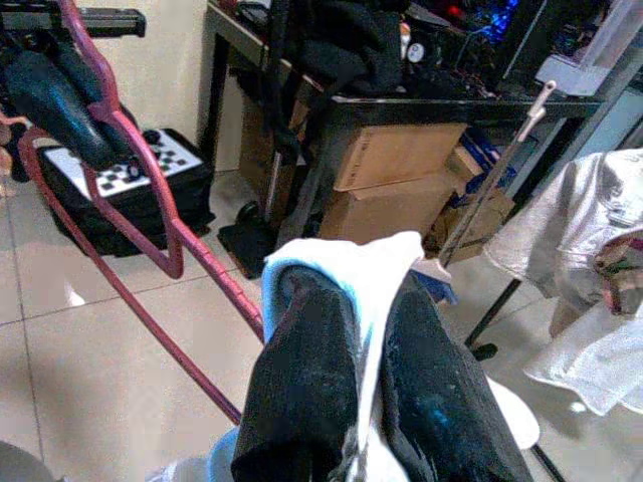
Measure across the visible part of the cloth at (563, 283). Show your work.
Physical size ~ 43.4 cm
Endpoints: (563, 171), (563, 387)
Apparent size = 387 - 171 = 216 px
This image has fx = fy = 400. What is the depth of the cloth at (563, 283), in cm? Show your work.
Depth = focal length * physical size / apparent size = 400 * 43.4 / 216 = 80.4 cm
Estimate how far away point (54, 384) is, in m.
0.912
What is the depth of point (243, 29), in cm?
112.0
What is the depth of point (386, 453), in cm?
6.3
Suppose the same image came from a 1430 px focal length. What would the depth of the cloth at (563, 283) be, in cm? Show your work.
Depth = focal length * physical size / apparent size = 1430 * 43.4 / 216 = 287.3 cm
